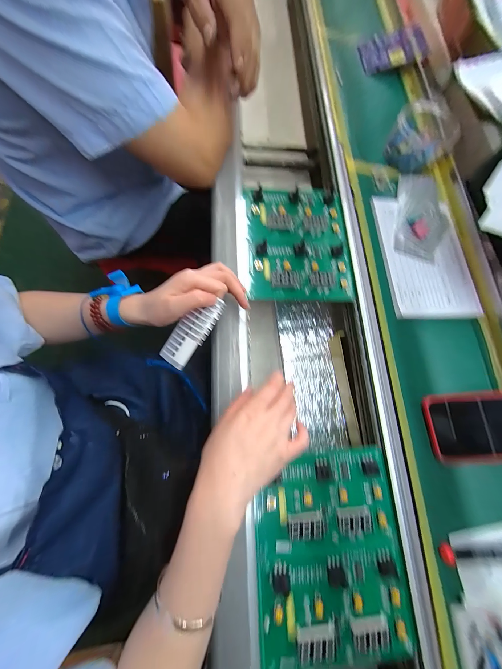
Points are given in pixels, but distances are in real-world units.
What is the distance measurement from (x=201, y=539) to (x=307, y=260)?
0.353 m

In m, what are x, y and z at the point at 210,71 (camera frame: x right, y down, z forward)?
(-0.074, -0.477, 0.440)

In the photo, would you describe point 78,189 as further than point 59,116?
Yes

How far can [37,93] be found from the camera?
0.277 m

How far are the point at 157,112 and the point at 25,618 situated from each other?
489mm

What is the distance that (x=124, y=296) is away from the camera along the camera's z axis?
28.7cm

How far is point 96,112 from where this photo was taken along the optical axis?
280 mm

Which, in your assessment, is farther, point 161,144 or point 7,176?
point 7,176

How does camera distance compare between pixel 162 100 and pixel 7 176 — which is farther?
pixel 7 176

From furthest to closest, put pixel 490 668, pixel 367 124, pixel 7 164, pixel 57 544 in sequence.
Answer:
pixel 367 124 > pixel 7 164 > pixel 490 668 > pixel 57 544

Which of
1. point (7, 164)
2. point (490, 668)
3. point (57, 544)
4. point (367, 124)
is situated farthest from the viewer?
point (367, 124)

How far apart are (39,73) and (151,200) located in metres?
0.264

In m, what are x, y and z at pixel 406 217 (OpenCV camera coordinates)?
(0.253, -0.190, 0.395)

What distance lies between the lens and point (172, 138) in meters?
0.308

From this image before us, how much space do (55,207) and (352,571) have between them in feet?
2.490

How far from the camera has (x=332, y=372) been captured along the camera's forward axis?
0.432m

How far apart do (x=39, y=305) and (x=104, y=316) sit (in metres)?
0.098

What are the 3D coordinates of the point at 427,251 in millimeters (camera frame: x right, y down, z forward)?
(281, -131, 386)

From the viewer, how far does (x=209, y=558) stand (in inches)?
7.99

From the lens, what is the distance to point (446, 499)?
306 mm

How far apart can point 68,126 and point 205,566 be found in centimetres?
49.6

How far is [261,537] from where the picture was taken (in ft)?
0.909

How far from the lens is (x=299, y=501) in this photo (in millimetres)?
285
